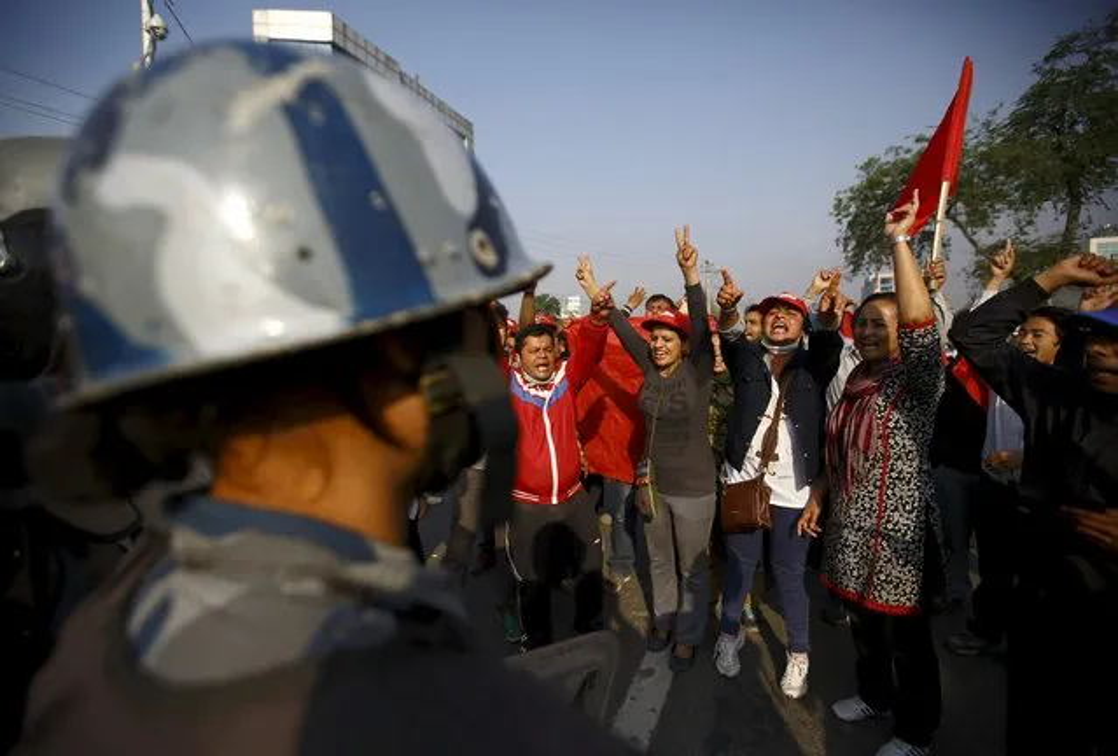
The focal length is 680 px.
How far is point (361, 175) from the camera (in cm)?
113.8
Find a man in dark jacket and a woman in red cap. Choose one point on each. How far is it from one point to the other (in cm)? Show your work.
Man in dark jacket: pixel (781, 468), depth ≈ 304.7 cm
Woman in red cap: pixel (674, 461), depth ≈ 317.8 cm
Gap in the image plane ≈ 45.4 cm
Depth gap = 317.8 - 304.7 = 13.1 cm
Total distance = √(gap in the image plane² + depth gap²) = √(45.4² + 13.1²) = 47.3 cm
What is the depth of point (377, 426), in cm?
113.0
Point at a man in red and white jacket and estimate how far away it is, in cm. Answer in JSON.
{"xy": [553, 476], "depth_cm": 315.9}
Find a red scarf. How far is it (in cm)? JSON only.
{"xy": [856, 424], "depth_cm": 257.6}
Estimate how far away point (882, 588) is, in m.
2.487
